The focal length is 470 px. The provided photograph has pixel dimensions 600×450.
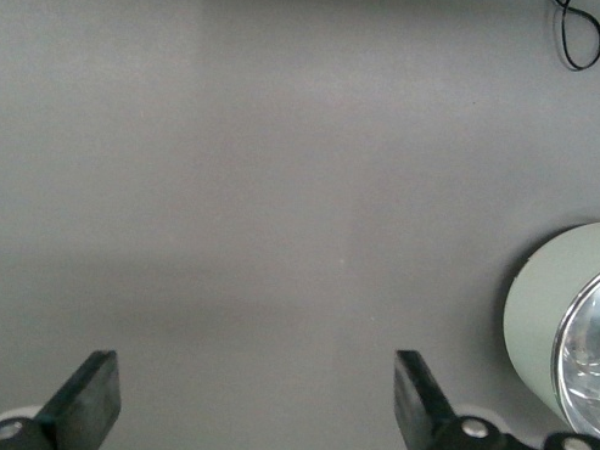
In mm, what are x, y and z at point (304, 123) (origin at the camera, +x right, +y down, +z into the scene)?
(6, -123, 566)

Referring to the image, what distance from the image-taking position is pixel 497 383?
63.0 cm

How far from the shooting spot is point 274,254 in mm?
594

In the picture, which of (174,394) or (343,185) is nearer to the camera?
(343,185)

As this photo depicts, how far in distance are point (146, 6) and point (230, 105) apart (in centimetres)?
15.3

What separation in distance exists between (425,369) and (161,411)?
57.8cm

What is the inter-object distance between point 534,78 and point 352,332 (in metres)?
0.382

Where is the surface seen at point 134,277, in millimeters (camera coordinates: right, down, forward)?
(-212, 67, 596)

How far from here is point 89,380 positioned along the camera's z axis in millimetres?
130

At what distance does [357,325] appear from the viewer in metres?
0.613

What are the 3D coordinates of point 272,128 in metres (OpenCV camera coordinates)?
(-0.034, -0.118, 0.566)

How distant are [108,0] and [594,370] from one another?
28.72 inches

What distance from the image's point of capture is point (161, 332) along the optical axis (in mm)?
610

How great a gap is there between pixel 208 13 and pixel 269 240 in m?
0.282

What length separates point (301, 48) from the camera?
550 mm

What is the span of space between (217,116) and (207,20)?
11.4cm

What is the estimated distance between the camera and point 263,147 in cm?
57.0

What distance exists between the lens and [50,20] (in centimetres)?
53.8

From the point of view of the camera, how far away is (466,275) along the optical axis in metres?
0.604

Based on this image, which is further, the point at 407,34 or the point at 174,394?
the point at 174,394
